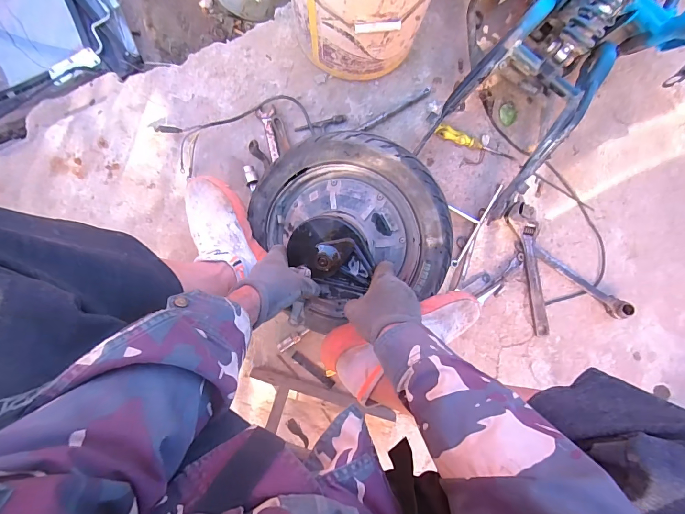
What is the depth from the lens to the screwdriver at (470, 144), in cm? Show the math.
Edge pixels: (439, 126), (512, 160)
Real size parallel to the image plane ~ 17.9 cm
Size in pixels = sqrt((512 - 439)**2 + (160 - 126)**2) = 81 px
Focal length ~ 360 px
Depth = focal length * real size / size in pixels = 360 * 17.9 / 81 = 79.6 cm
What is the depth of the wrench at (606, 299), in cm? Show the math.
Edge pixels: (534, 253), (633, 315)
Real size parallel to the image plane ~ 25.0 cm
Size in pixels = sqrt((633 - 534)**2 + (315 - 253)**2) = 117 px
Depth = focal length * real size / size in pixels = 360 * 25.0 / 117 = 76.9 cm
